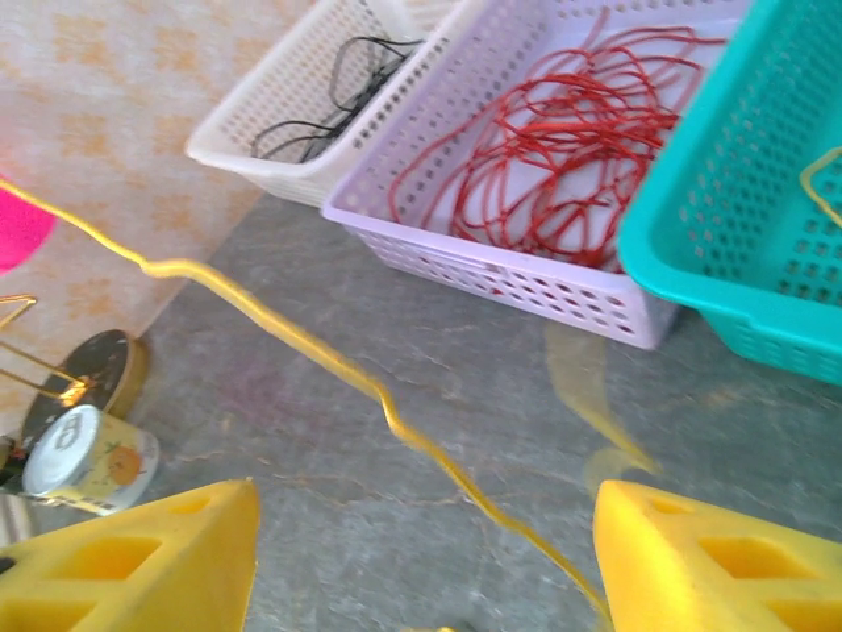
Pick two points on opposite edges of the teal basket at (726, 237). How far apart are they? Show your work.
True size: about 15.3 cm
Edges: (730, 42), (730, 348)
Apparent size = 348 - 42 = 306 px
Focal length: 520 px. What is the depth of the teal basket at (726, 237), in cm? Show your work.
Distance = focal length * true size / apparent size = 520 * 15.3 / 306 = 26.0 cm
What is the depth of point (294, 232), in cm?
54.7
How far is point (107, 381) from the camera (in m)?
0.513
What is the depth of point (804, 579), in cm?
6.1
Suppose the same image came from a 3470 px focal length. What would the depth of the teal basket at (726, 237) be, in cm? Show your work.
Distance = focal length * true size / apparent size = 3470 * 15.3 / 306 = 173.5 cm
